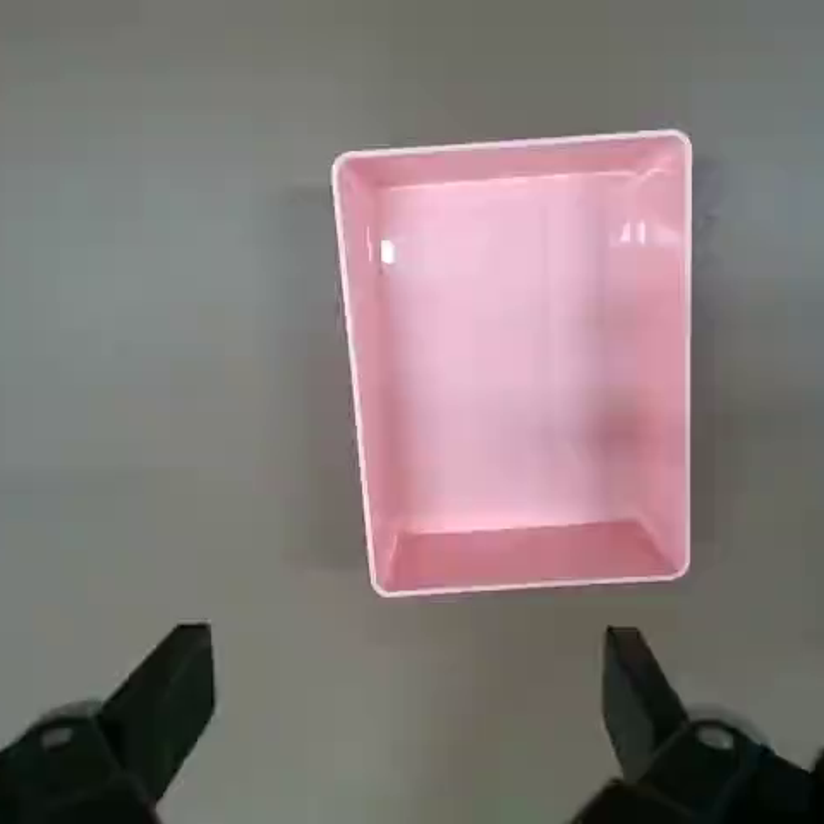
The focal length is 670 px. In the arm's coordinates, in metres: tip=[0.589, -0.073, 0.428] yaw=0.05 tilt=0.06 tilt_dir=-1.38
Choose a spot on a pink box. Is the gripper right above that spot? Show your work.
Pink box: at (515, 273)
Where the gripper would land: (442, 390)
Offset right in the picture ≈ 0.062 m
Offset up in the picture ≈ 0.097 m
Picture right, in the arm's axes = (cos(yaw), sin(yaw)) = (cos(0.05), sin(0.05)) = (0.999, 0.050)
Picture up, in the arm's axes = (-sin(yaw), cos(yaw)) = (-0.050, 0.999)
Move = offset right × picture right + offset up × picture up = 0.062 × (0.999, 0.050) + 0.097 × (-0.050, 0.999) = (0.057, 0.100) m
Goal = tip + move = (0.589, -0.073) + (0.057, 0.100) = (0.646, 0.027) m
Distance to move = √(0.057² + 0.100²) = 0.115 m
Lined up (within 0.02 m)? 0.115 ≥ 0.02, so no
